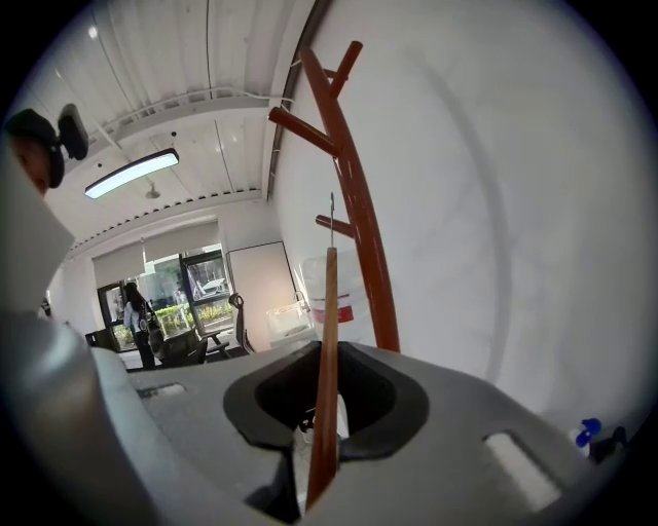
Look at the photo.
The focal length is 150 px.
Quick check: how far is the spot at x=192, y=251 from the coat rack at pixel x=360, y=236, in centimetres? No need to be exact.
approx 377 centimetres

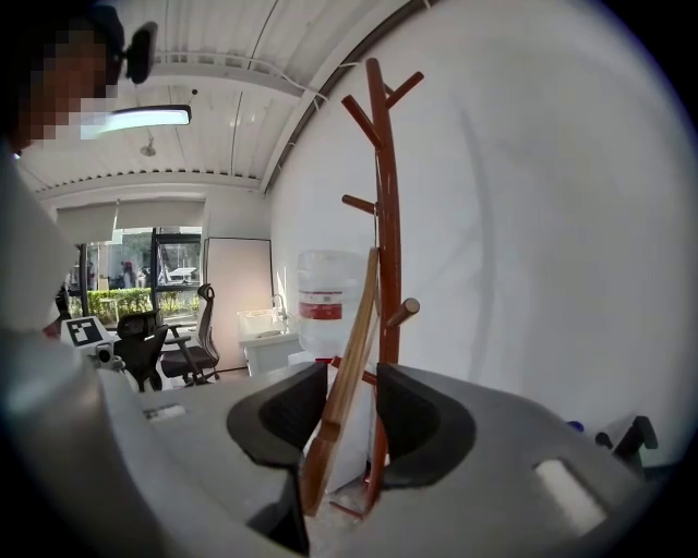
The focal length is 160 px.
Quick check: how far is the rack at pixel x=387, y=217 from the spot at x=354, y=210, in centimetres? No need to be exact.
approx 56 centimetres

